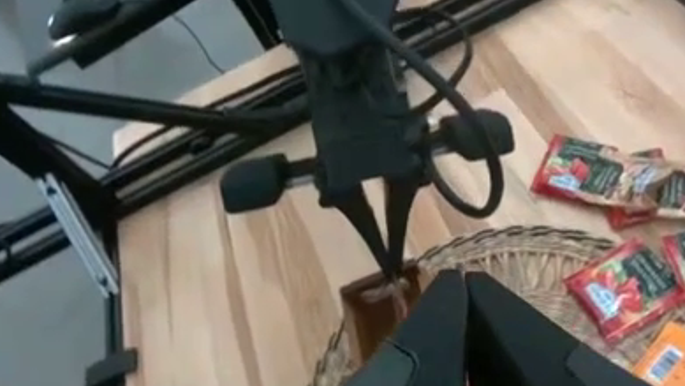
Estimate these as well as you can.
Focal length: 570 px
measured depth of the point at (488,293) - 92mm
the point at (499,50) observed depth - 673mm
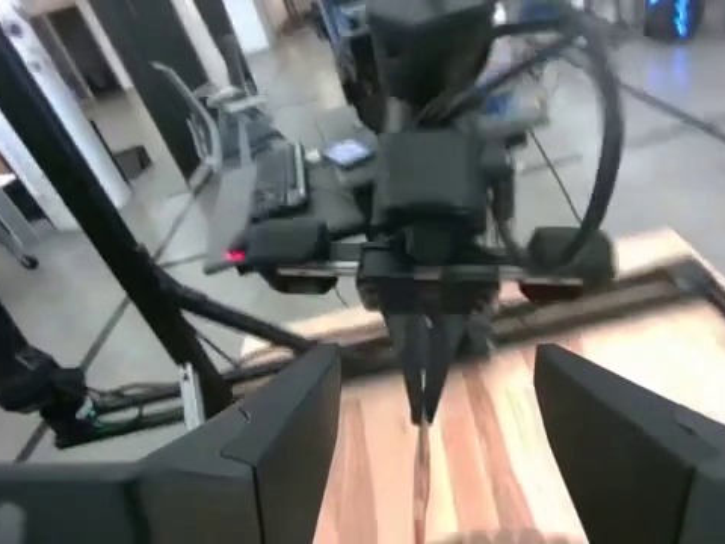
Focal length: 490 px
measured depth of the point at (142,174) - 5184mm
the point at (95,135) observed depth - 4220mm
